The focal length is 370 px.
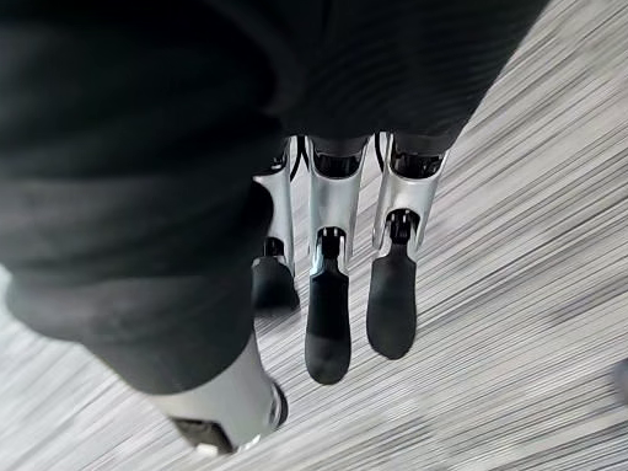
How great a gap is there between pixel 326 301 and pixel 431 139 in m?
0.06

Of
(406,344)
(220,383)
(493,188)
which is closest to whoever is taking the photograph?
(220,383)

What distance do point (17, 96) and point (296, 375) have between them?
2.623ft

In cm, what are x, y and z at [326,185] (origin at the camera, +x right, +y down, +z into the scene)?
(0.4, -1.6, 12.3)

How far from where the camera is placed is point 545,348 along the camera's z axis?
536mm

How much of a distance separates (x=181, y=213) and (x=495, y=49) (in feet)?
0.18

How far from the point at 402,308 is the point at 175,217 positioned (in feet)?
0.34

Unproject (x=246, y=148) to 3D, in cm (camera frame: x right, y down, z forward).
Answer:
(-0.9, -1.2, 5.1)

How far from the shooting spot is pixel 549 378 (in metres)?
0.53

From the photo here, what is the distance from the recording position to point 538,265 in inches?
22.17

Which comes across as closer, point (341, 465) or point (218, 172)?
point (218, 172)

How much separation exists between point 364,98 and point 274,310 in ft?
0.32

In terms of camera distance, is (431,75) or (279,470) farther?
(279,470)

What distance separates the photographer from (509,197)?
60.7 cm

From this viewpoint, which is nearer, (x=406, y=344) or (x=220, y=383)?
(x=220, y=383)

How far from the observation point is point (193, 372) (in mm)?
60

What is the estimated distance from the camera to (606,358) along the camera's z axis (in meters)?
0.50

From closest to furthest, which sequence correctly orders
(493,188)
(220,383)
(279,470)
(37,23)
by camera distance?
(37,23) → (220,383) → (493,188) → (279,470)

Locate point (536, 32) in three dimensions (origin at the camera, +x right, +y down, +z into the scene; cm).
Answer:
(35.8, -32.5, 64.2)

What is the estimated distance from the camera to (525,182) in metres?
0.60

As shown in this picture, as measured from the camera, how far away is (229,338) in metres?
0.06

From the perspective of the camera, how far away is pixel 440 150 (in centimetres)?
12.3

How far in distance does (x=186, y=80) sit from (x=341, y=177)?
0.08m
